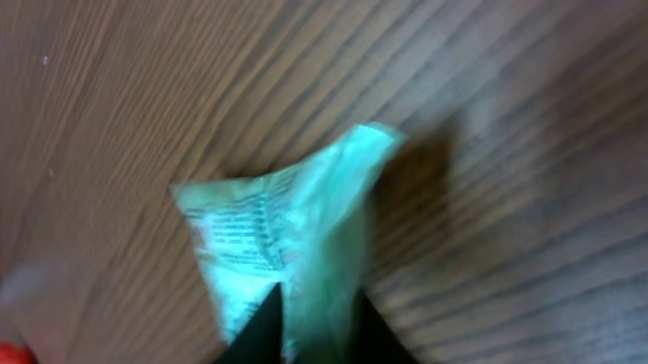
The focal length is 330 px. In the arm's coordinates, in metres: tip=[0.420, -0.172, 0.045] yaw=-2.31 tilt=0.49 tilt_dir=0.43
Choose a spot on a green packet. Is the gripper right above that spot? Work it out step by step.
Green packet: pixel (268, 205)
Where the gripper would land: (376, 234)
Error right in the picture: about -0.044 m
Error up in the picture: about 0.011 m
Picture right, in the arm's axes = (cos(yaw), sin(yaw)) = (cos(-2.31), sin(-2.31)) = (-0.674, -0.739)
Picture up, in the arm's axes = (-sin(yaw), cos(yaw)) = (0.739, -0.674)
Move = error right * picture right + error up * picture up = -0.044 * (-0.674, -0.739) + 0.011 * (0.739, -0.674) = (0.038, 0.025) m
New position = tip + move = (0.420, -0.172) + (0.038, 0.025) = (0.458, -0.147) m
Length of the move = sqrt(0.038^2 + 0.025^2) = 0.045 m
Lined up (within 0.02 m)? 0.045 >= 0.02, so no
